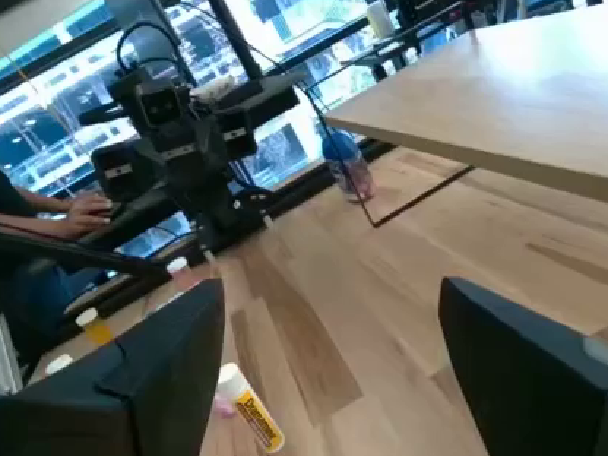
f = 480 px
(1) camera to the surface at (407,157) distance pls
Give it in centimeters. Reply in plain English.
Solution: The surface at (407,157) sits about 71.0 cm away.
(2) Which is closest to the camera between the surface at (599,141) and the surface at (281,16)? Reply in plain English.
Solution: the surface at (599,141)
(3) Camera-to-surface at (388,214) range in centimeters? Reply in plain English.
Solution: It's 57.9 cm away.
